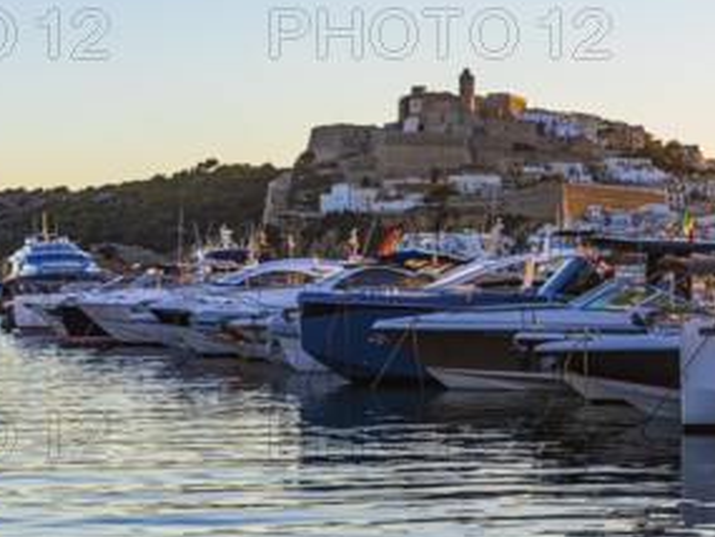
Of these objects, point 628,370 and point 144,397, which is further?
point 144,397

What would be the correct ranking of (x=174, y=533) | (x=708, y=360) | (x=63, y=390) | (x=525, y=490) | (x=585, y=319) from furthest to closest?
(x=63, y=390), (x=585, y=319), (x=708, y=360), (x=525, y=490), (x=174, y=533)

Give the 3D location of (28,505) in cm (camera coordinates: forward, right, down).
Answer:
(1783, -272, 197)

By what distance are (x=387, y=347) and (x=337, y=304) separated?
1383mm

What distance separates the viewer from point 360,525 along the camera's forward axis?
53.5ft

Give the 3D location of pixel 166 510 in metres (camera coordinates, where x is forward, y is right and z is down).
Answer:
(17.38, -1.55, 1.97)

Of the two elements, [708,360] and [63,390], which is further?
[63,390]

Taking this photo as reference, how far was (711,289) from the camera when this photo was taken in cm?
3510

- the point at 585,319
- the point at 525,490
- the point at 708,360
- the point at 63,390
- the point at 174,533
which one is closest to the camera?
the point at 174,533

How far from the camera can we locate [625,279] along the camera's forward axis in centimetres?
3229

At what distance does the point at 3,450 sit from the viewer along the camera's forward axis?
23587mm

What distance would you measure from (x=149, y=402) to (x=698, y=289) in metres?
9.53

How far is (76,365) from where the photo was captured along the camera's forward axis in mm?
46390

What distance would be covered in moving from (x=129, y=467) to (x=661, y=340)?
28.6ft

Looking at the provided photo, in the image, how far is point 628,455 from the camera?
22724 millimetres

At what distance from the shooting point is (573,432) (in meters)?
25.8

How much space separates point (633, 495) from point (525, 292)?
16.1 m

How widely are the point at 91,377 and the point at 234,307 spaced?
21.4 feet

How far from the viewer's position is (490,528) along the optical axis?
1616 centimetres

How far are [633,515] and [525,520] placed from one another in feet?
3.23

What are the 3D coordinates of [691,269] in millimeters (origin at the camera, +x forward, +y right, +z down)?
(29149, 4616, 15)

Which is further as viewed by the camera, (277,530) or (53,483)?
(53,483)

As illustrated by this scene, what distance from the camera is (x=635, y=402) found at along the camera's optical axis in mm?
28152
